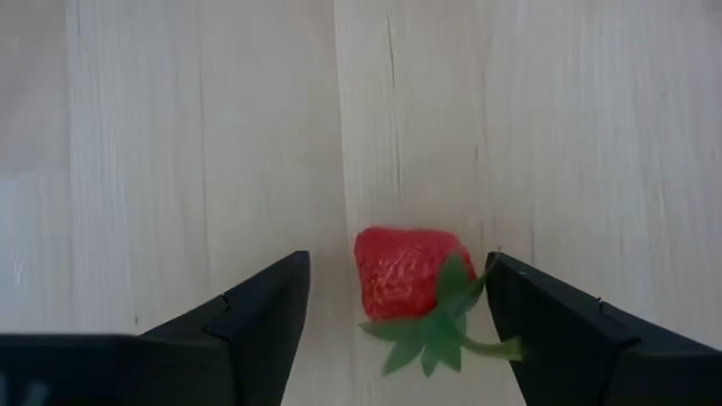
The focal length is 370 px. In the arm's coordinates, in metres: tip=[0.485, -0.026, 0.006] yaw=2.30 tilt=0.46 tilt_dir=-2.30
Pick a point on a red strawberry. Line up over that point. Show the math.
Red strawberry: at (402, 255)
Going straight down, the gripper lands at: (398, 270)
Gap right in the image ~ 0.000 m
Gap up in the image ~ 0.005 m
Image right, in the arm's axes = (cos(yaw), sin(yaw)) = (cos(2.30), sin(2.30)) = (-0.666, 0.746)
Image up, in the arm's axes = (-sin(yaw), cos(yaw)) = (-0.746, -0.666)
Move = gap right * image right + gap up * image up = 0.000 * (-0.666, 0.746) + 0.005 * (-0.746, -0.666) = (-0.004, -0.003) m
Goal = tip + move = (0.485, -0.026) + (-0.004, -0.003) = (0.481, -0.029) m
Length of the move = sqrt((-0.004)**2 + (-0.003)**2) = 0.005 m
Lined up before moving (within 0.02 m)? 0.005 < 0.02, so yes
